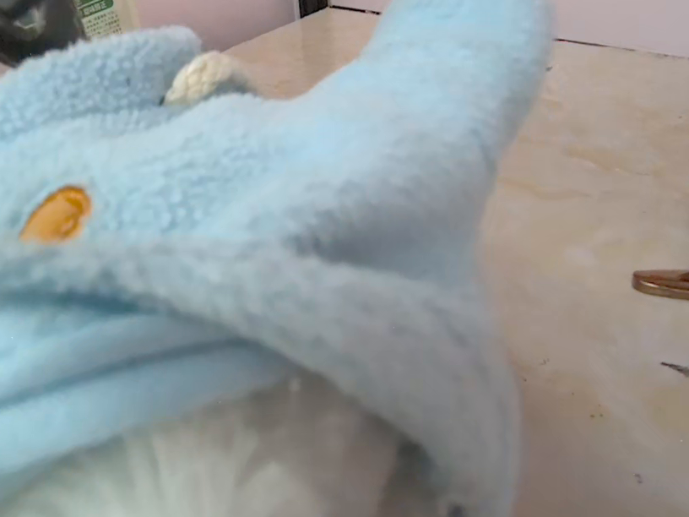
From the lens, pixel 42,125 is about 7.7 cm away.
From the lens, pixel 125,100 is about 8.5 cm away.
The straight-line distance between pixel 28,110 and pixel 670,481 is 25.4 cm.
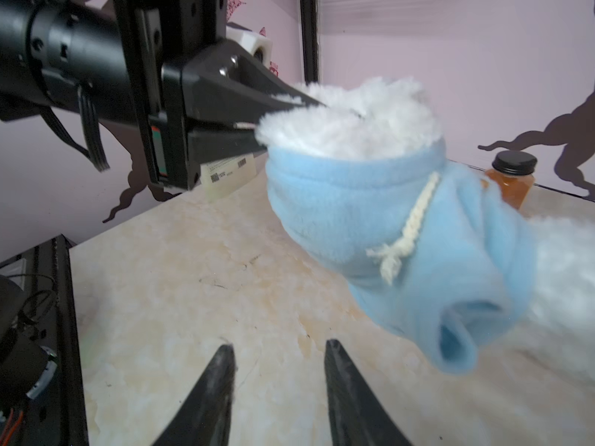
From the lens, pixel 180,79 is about 10.8 cm away.
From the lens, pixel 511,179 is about 35.1 cm away.
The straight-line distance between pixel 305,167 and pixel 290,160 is 0.8 cm.
